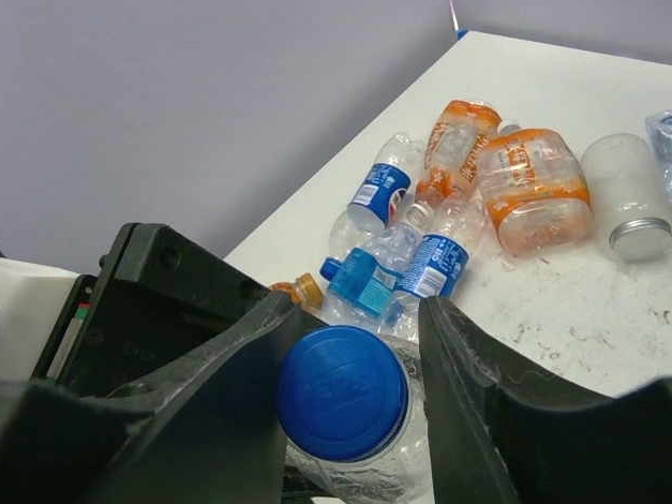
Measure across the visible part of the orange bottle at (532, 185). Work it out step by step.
Real size ~ 10.5 cm
Edges: (487, 203), (580, 168)
Size in pixels = sqrt((580 - 487)**2 + (203 - 168)**2) = 99 px
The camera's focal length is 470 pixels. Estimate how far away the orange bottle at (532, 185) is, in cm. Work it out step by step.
Distance = focal length * real size / size in pixels = 470 * 10.5 / 99 = 49.8 cm
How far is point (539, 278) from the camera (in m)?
0.51
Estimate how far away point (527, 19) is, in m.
0.75
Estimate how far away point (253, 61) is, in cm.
65.5
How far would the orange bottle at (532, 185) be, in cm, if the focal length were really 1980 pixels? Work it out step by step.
Distance = focal length * real size / size in pixels = 1980 * 10.5 / 99 = 210.0 cm
